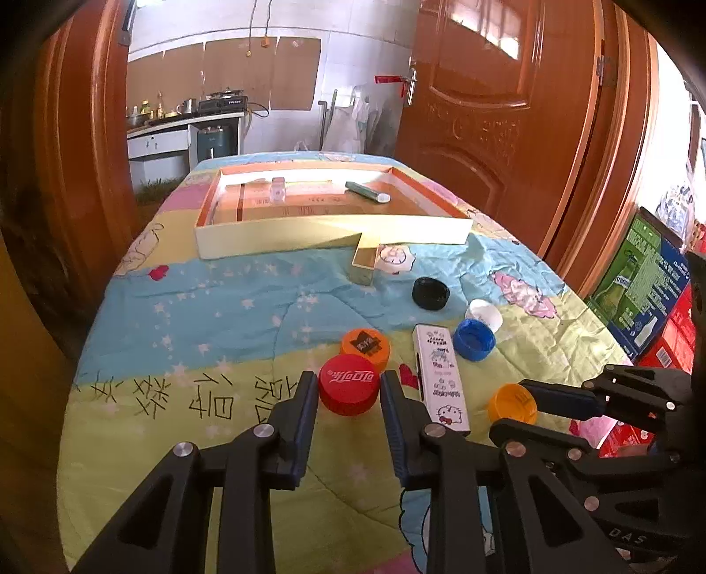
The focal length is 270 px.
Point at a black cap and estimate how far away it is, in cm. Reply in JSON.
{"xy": [430, 294], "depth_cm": 21.1}
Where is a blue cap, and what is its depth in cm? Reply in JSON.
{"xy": [475, 338], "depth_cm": 18.4}
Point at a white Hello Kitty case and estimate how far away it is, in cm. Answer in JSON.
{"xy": [440, 382], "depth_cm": 14.6}
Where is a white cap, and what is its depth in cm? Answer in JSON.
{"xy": [484, 314], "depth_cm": 19.4}
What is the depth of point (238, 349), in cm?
15.5
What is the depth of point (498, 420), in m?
0.12
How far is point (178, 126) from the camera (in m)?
1.10
